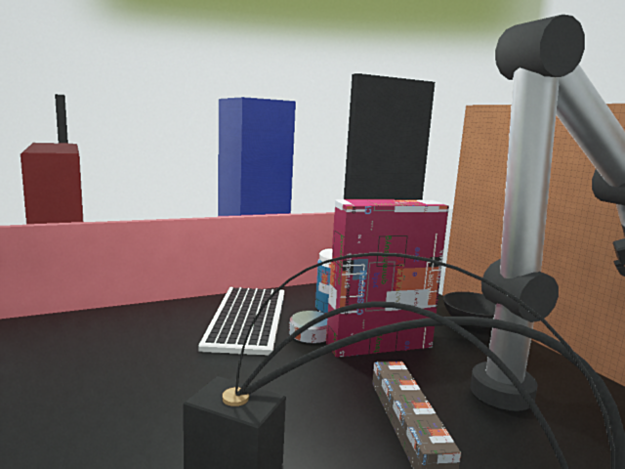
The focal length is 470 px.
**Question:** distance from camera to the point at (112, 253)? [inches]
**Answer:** 43.9

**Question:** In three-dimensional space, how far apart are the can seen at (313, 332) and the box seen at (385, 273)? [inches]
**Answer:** 6.9

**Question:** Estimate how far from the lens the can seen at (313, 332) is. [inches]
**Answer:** 34.6

